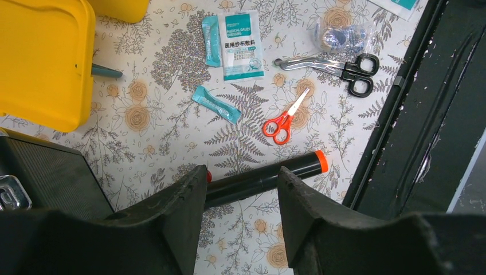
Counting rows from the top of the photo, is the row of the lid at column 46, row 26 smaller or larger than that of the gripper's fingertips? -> The row number is smaller for the lid at column 46, row 26.
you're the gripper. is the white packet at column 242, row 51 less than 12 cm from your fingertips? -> no
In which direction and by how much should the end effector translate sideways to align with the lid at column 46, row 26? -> Around 22.5 cm to the left.
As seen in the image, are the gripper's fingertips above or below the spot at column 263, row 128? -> In the image, the gripper's fingertips are below the spot at column 263, row 128.
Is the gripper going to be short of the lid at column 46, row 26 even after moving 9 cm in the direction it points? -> yes
